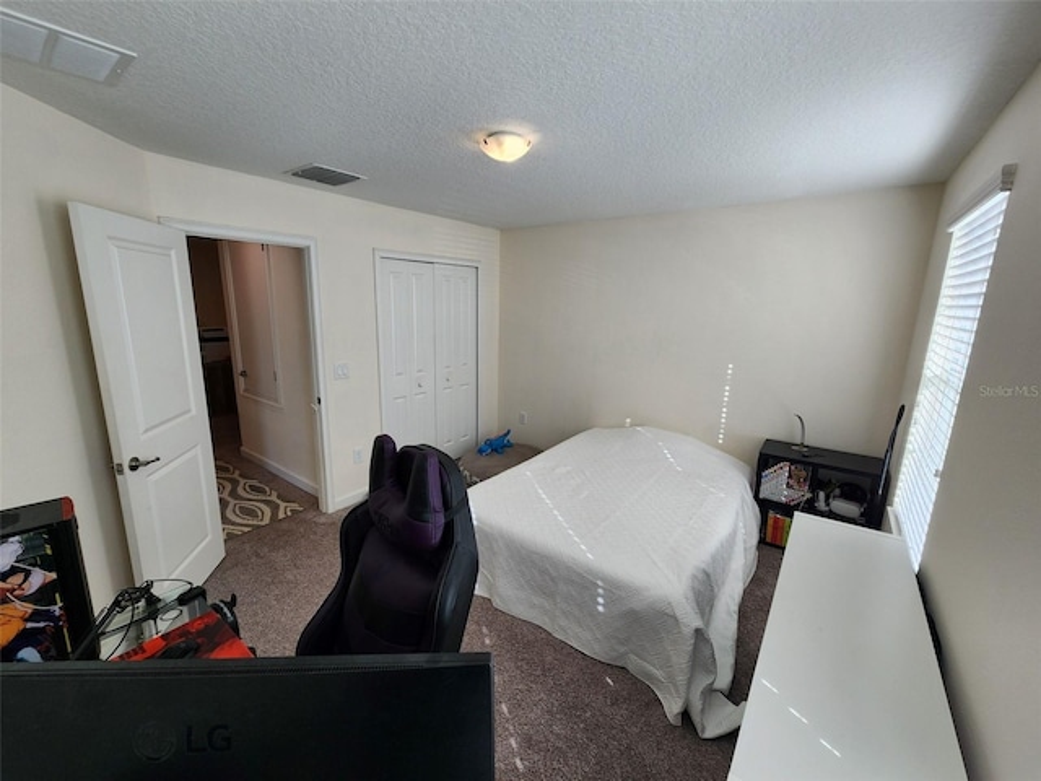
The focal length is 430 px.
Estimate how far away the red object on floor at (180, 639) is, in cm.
108.6
